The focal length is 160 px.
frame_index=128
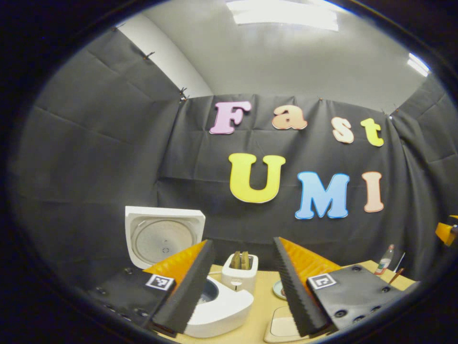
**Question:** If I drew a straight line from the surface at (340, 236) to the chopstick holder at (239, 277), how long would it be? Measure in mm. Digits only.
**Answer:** 656

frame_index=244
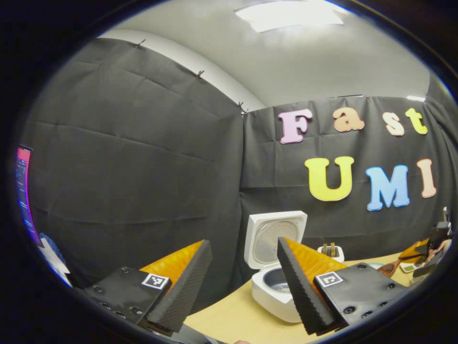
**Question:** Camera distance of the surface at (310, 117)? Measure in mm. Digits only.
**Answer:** 1062

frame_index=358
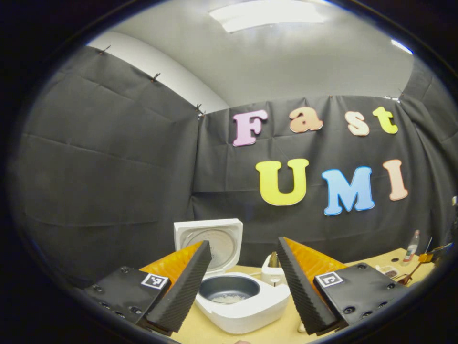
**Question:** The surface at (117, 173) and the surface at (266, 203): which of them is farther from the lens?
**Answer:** surface at (266, 203)

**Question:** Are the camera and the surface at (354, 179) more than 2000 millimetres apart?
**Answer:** no

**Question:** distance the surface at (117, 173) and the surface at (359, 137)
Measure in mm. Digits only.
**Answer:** 1556

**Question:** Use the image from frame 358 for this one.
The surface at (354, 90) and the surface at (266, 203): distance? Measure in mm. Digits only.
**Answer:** 2815

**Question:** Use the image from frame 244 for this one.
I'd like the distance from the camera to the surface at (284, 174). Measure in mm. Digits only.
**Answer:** 1089

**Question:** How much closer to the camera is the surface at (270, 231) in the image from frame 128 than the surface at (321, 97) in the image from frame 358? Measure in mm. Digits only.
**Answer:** 128

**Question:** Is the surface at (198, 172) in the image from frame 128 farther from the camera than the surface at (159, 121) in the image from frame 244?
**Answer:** yes

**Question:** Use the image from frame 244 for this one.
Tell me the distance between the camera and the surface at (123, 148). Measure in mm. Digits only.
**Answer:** 596

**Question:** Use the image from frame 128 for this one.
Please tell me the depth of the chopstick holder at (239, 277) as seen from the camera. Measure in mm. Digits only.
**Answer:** 429

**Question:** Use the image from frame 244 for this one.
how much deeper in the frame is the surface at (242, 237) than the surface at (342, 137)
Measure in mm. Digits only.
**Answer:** 284

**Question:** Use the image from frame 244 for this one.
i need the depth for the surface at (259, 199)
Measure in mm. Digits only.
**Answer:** 1157

